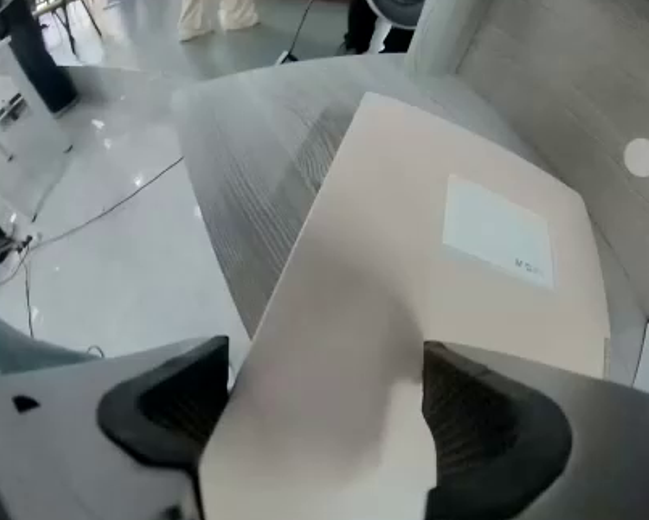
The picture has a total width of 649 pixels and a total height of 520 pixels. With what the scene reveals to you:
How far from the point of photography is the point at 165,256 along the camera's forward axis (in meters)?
0.83

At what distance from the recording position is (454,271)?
0.361 feet

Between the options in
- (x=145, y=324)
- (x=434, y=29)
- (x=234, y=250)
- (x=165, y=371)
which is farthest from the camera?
(x=145, y=324)

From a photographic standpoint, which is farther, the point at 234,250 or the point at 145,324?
the point at 145,324

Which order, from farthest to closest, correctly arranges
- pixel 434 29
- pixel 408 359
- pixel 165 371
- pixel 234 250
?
pixel 434 29, pixel 234 250, pixel 408 359, pixel 165 371

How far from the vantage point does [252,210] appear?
18.7 centimetres

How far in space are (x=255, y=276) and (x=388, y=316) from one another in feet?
0.33

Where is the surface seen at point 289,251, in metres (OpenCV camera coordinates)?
(-0.026, -0.006, 0.179)

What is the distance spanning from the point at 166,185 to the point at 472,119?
1113 millimetres

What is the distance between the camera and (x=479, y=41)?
0.834 ft

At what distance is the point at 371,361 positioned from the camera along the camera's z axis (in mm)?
101

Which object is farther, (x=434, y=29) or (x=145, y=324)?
(x=145, y=324)

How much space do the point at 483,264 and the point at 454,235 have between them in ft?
0.07

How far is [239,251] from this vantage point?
174 millimetres

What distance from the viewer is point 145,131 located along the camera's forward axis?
3.078 ft

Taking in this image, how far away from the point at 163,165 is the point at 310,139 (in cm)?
102.5

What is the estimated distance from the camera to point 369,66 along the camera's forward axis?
0.29 m

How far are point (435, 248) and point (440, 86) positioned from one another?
343 mm

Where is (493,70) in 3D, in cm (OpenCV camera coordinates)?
(27.3, -29.3, 26.7)

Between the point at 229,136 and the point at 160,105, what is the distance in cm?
130.2

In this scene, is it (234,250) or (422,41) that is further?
(422,41)

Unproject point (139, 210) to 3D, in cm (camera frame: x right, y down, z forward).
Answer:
(-79.7, -19.3, 88.1)

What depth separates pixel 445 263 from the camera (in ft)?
0.36
